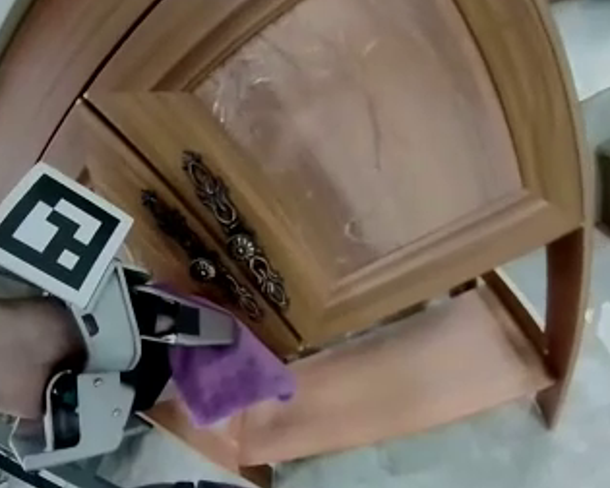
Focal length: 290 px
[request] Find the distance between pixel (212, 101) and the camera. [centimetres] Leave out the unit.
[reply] 19
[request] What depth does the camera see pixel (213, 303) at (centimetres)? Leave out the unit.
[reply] 25
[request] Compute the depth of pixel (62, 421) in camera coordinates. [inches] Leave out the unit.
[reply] 4
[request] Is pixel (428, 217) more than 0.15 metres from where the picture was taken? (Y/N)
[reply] Y
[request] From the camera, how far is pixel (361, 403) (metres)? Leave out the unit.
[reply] 0.49
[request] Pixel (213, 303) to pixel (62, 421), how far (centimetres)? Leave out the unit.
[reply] 17
